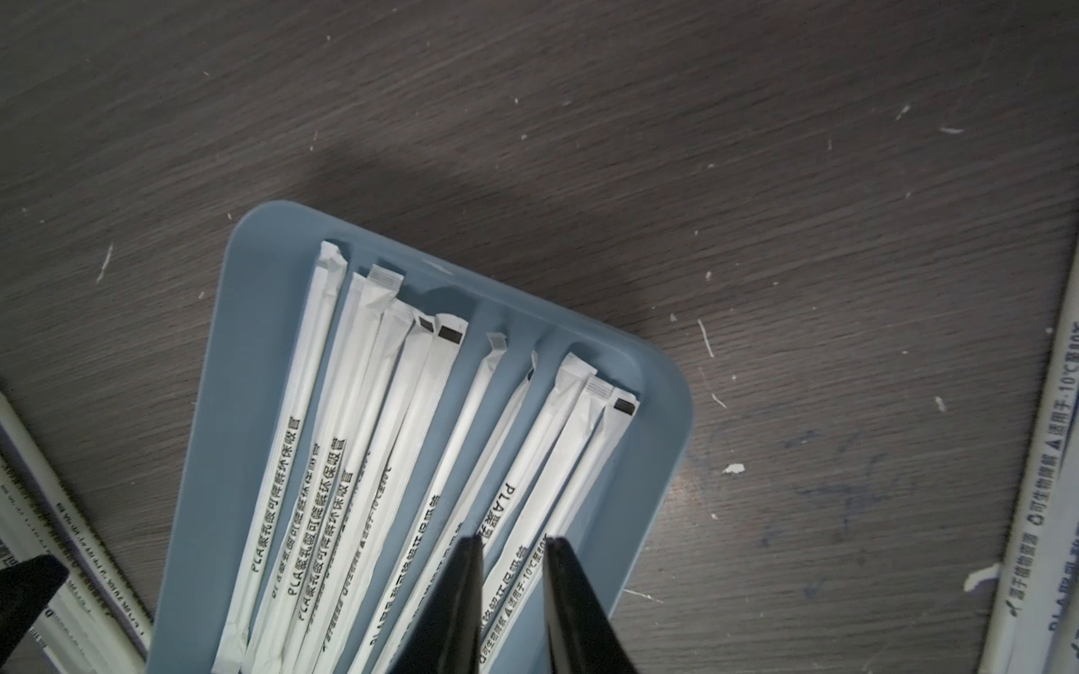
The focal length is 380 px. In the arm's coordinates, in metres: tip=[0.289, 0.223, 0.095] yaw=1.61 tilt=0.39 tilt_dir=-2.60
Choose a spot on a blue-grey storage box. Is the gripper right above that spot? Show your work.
Blue-grey storage box: at (279, 232)
Spot straight below the gripper: (560, 437)
Offset right in the image ≈ -0.112 m
Offset up in the image ≈ 0.081 m
Image right, in the arm's axes = (cos(yaw), sin(yaw)) = (cos(1.61), sin(1.61)) = (-0.039, 0.999)
Image up, in the arm's axes = (-sin(yaw), cos(yaw)) = (-0.999, -0.039)
Move = offset right × image right + offset up × image up = -0.112 × (-0.039, 0.999) + 0.081 × (-0.999, -0.039) = (-0.077, -0.115) m
New position = tip + move = (0.289, 0.223) + (-0.077, -0.115) = (0.212, 0.108) m
Distance to move = √((-0.077)² + (-0.115)²) = 0.138 m
Lined up (within 0.02 m)? 0.138 ≥ 0.02, so no
